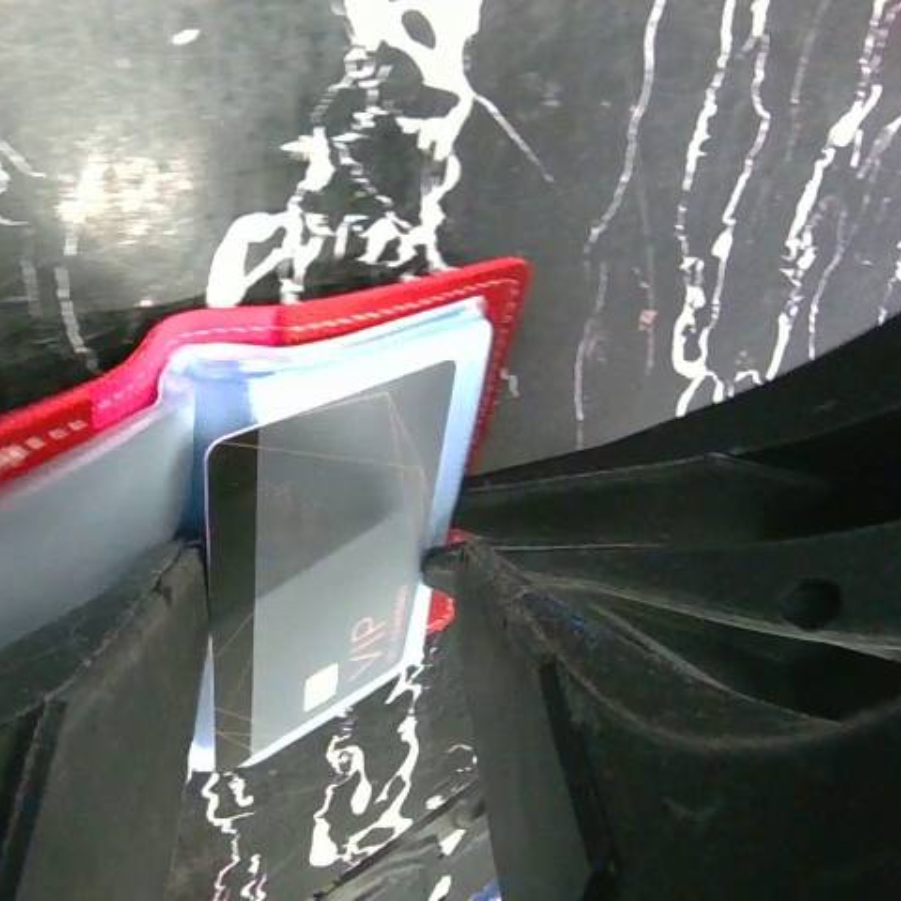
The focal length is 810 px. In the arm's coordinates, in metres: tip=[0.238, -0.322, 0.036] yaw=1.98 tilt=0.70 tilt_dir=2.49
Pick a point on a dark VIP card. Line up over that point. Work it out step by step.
Dark VIP card: at (321, 477)
Going straight down, the gripper lands at: (312, 539)
Gap right in the picture ~ 0.002 m
Gap up in the picture ~ 0.014 m
Picture right, in the arm's axes = (cos(yaw), sin(yaw)) = (cos(1.98), sin(1.98)) = (-0.398, 0.917)
Picture up, in the arm's axes = (-sin(yaw), cos(yaw)) = (-0.917, -0.398)
Move = gap right * picture right + gap up * picture up = 0.002 * (-0.398, 0.917) + 0.014 * (-0.917, -0.398) = (-0.014, -0.004) m
Goal = tip + move = (0.238, -0.322) + (-0.014, -0.004) = (0.224, -0.326) m
Distance to move = sqrt((-0.014)**2 + (-0.004)**2) = 0.015 m
Lined up already (within 0.02 m)? 0.015 < 0.02, so yes
